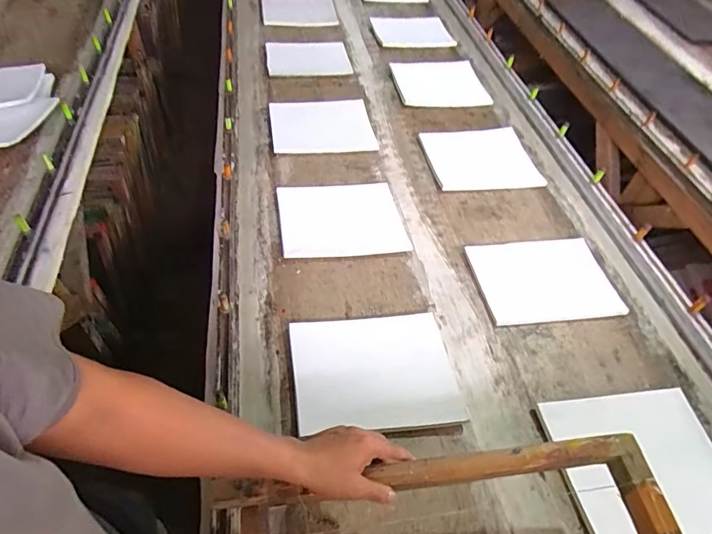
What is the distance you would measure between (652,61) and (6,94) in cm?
194.1

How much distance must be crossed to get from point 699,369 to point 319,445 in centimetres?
71.2

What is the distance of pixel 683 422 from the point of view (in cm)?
75.7

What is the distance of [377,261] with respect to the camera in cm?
92.7

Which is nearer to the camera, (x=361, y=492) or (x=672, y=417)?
(x=361, y=492)

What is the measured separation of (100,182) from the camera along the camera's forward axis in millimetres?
1412

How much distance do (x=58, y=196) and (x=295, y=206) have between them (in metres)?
0.488

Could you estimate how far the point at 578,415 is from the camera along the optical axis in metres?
0.751

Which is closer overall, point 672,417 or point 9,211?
point 672,417

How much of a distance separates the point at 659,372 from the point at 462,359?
0.340 m

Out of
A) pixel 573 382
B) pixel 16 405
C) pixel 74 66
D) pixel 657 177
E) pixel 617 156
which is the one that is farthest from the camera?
pixel 617 156

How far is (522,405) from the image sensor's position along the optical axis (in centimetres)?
77.3

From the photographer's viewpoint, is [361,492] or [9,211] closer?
[361,492]

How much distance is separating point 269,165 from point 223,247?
11.19 inches

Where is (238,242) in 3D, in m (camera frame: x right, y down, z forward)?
(-0.245, -0.051, 0.921)

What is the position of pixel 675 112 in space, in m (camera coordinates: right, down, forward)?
(0.969, -0.471, 1.442)

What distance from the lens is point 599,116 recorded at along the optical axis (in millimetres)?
1479

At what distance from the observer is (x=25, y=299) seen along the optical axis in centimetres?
35.4

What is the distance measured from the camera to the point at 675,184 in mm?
1286

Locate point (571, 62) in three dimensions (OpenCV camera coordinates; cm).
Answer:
(72.5, -69.1, 157.7)

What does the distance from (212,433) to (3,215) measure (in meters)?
0.712

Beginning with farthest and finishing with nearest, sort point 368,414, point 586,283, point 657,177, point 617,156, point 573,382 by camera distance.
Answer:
point 617,156 > point 657,177 > point 586,283 > point 573,382 > point 368,414

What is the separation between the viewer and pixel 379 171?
110.1 centimetres
